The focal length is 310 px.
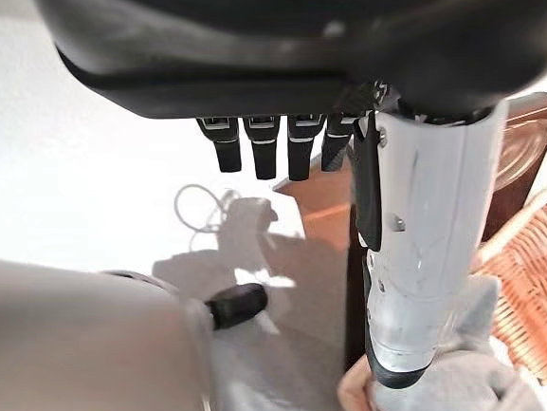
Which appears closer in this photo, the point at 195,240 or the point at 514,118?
the point at 514,118

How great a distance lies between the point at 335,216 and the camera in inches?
24.54

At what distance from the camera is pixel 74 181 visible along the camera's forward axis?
1.867 ft

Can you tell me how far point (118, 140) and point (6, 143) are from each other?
7.66 inches

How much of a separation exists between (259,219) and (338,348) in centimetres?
27.6

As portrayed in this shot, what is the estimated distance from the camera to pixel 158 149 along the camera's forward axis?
605 mm

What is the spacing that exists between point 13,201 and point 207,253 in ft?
1.146

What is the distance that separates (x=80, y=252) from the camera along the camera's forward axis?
543 mm

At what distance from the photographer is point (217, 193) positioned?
60.0cm

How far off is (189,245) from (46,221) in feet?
0.811

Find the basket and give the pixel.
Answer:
(536,290)

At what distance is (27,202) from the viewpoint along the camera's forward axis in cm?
55.3

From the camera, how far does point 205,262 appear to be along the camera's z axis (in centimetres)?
56.6

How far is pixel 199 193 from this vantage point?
595 mm

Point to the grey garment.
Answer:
(460, 394)

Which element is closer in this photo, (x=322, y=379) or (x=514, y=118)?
(x=514, y=118)

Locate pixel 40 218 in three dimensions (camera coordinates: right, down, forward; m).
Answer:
(-0.408, 0.023, 0.549)

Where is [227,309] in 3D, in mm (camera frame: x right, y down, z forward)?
(-76, 170, 510)
